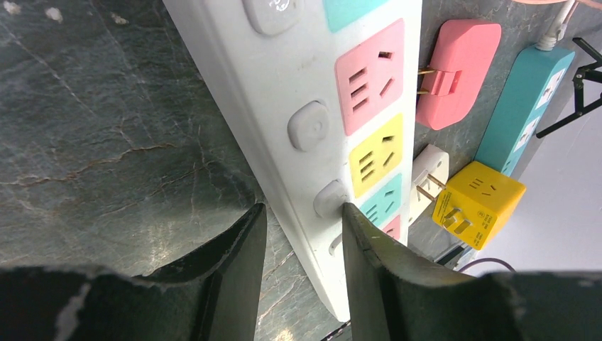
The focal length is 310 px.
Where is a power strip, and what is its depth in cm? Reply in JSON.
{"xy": [540, 67], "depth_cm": 26.3}
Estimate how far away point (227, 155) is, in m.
0.13
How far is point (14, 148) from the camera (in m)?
0.08
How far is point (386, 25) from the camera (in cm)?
10.5
